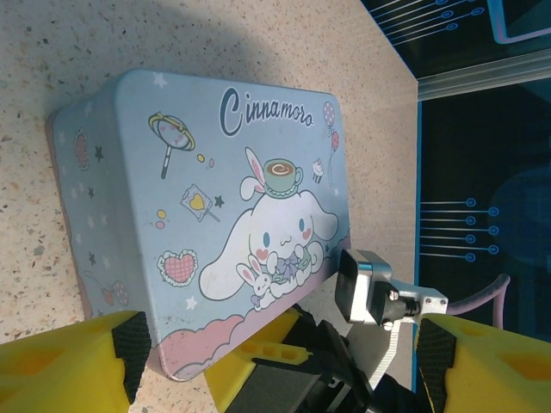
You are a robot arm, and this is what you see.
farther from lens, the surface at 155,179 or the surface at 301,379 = surface at 301,379
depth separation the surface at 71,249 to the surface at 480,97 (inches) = 20.0
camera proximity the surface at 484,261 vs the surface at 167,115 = surface at 167,115
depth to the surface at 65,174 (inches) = 6.4
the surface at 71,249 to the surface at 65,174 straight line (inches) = 1.6
